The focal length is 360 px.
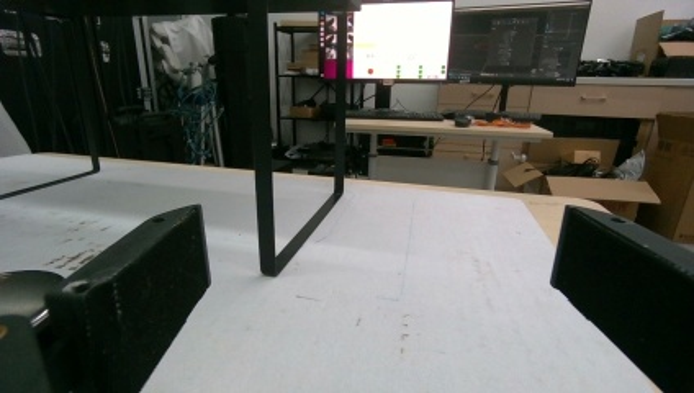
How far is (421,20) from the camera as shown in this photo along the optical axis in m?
1.533

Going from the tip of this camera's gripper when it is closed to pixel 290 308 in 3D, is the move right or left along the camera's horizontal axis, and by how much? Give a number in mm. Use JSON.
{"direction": "left", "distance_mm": 43}

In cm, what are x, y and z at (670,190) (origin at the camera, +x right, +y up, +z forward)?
(168.7, 2.4, 184.2)

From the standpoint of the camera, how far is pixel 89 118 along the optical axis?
18.89 inches

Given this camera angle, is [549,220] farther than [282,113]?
No

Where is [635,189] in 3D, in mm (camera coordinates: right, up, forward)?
(1533, 33, 1871)

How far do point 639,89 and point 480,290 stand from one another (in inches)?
99.46

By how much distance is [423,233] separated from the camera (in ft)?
1.083

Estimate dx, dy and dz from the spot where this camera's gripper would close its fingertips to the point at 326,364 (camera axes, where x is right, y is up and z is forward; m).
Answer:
(-0.019, -0.078, 0.064)

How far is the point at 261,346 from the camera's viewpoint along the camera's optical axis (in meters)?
0.188

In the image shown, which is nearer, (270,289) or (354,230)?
(270,289)

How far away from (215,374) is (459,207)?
1.008 ft

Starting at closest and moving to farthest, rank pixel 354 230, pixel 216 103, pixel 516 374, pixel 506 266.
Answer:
pixel 516 374, pixel 506 266, pixel 354 230, pixel 216 103

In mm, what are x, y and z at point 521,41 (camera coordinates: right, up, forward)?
(729, 642, 1477)

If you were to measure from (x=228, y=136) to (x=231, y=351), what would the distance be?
251.8 cm

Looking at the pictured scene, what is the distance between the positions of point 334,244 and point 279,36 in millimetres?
3305

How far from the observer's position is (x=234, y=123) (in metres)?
2.480

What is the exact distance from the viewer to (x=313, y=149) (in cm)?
335.7

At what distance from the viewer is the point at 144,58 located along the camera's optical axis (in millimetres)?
2396

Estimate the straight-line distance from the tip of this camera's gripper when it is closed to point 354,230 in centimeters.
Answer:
22.4

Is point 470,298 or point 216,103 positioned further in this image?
point 216,103

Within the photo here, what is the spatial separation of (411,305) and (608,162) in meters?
2.427

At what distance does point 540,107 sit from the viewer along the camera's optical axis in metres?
2.184

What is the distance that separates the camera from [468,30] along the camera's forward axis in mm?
1537

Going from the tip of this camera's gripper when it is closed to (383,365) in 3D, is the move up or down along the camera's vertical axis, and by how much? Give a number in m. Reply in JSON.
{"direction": "down", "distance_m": 0.078}

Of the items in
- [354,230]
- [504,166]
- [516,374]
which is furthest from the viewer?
[504,166]

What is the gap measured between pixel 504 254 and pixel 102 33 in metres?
2.551
